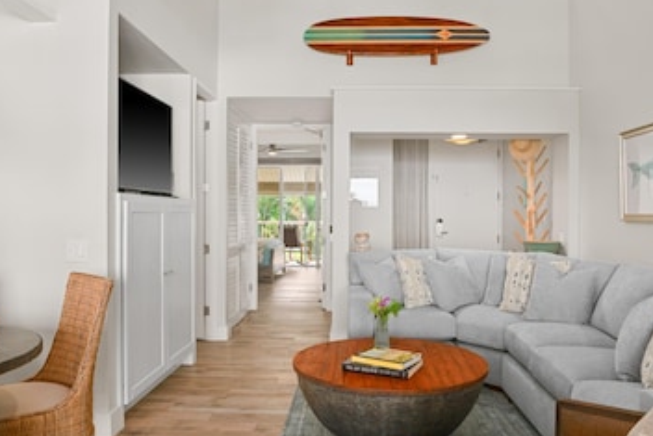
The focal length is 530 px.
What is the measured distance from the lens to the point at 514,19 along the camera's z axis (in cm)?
517

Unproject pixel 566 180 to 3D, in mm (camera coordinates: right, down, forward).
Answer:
(2300, -353, 4996)

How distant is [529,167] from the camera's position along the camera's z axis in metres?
6.25

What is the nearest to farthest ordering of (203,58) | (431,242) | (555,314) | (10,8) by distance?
1. (10,8)
2. (555,314)
3. (203,58)
4. (431,242)

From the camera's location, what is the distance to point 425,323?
13.4 ft

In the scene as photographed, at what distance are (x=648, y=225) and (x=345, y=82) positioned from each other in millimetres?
2991

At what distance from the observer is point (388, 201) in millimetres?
7529

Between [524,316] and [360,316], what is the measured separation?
1260mm

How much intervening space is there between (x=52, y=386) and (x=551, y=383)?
251 centimetres

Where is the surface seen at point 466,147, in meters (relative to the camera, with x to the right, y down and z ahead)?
(2.05, -1.02, 7.66)

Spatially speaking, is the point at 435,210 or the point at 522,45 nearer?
the point at 522,45

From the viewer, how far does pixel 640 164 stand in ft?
12.3

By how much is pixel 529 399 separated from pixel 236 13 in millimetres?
4389

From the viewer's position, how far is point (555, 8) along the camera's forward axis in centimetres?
511

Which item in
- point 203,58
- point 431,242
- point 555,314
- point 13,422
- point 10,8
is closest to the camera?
point 13,422

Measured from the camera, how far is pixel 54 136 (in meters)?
3.12

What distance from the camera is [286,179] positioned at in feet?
42.7

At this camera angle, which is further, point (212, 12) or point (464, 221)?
point (464, 221)

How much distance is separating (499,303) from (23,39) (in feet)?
12.7

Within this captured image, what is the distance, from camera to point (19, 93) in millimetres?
3148

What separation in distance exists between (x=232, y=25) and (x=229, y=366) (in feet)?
10.8

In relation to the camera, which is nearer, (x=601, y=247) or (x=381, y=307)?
(x=381, y=307)

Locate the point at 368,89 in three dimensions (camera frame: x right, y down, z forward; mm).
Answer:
(423, -1258, 5240)
